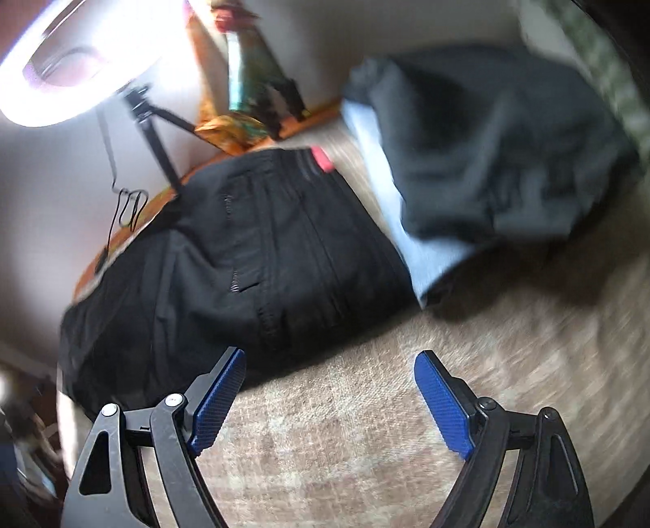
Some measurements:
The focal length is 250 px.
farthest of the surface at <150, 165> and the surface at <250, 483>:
the surface at <150, 165>
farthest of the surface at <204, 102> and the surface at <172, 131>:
the surface at <172, 131>
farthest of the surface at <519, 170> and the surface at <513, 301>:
the surface at <513, 301>
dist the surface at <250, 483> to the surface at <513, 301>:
0.17m
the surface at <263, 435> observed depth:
0.11m
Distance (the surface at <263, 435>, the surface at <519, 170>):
0.18m
